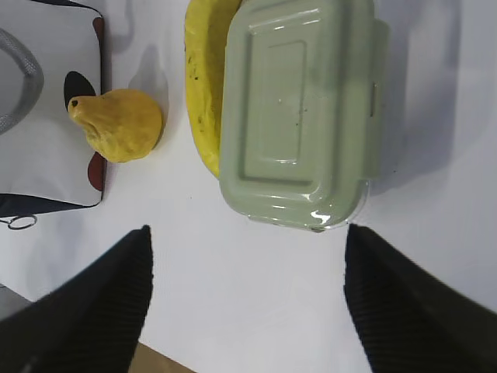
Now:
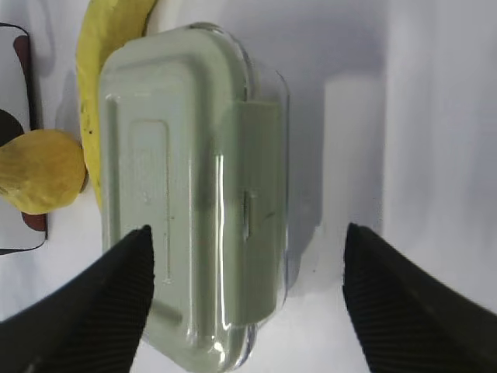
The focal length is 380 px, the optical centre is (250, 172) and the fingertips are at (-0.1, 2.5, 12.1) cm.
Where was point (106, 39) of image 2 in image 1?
[216, 5]
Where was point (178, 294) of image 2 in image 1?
[309, 166]
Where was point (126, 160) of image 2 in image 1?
[262, 75]
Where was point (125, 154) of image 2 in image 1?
[258, 72]
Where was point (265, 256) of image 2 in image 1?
[379, 135]
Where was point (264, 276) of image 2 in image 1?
[378, 148]
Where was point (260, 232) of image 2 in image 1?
[378, 116]
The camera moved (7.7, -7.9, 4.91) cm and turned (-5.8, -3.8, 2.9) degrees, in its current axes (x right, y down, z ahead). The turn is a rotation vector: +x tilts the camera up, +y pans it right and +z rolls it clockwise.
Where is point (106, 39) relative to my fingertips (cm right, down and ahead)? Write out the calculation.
Same point in image 1: (216, 5)
Lens distortion: small
With the camera's turn undone = (216, 5) rotated by (5.8, 3.8, -2.9) degrees = (230, -41)
Disparity in x = 230 - 106 = 124 px
Pixels from centre = 230 - 250 = -20 px
Depth = (focal length × move right - pixels from centre × move ahead) / disparity = (380 × 7.7 - (-20) × 4.91) / 124 = (2926 - (-98.2)) / 124 = 3024.2 / 124 = 24.4 cm
Right of the camera ≈ -9.1 cm
Down from the camera ≈ -8.5 cm
From the fingertips = (right, down, depth) - fingertips = (-9.1, -8.5, 24.4) - (-0.1, 2.5, 12.1) = (-9.0, -11.0, 12.3) cm
If I closed now, would that point be between the fingertips? no
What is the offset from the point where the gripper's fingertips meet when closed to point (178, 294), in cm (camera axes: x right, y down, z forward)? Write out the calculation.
Same point in image 1: (309, 166)
Lens distortion: small
With the camera's turn undone = (309, 166) rotated by (5.8, 3.8, -2.9) degrees = (334, 123)
Disparity in y = 123 - 294 = -171 px
Pixels from centre = 123 - 172 = -49 px
Depth = (focal length × move down - pixels from centre × move ahead) / disparity = (380 × (-7.9) - (-49) × 4.91) / (-171) = (-3002 - (-240.59)) / (-171) = -2761.41 / (-171) = 16.1 cm
Right of the camera = (x - centre x) × depth / focal length = (178 - 250) × 16.1 / 380 = -3.1 cm
Down from the camera = (y - centre y) × depth / focal length = (294 - 172) × 16.1 / 380 = 5.2 cm
From the fingertips = (right, down, depth) - fingertips = (-3.1, 5.2, 16.1) - (-0.1, 2.5, 12.1) = (-3.0, 2.7, 4.0) cm
If I closed now, would that point be between the fingertips? no
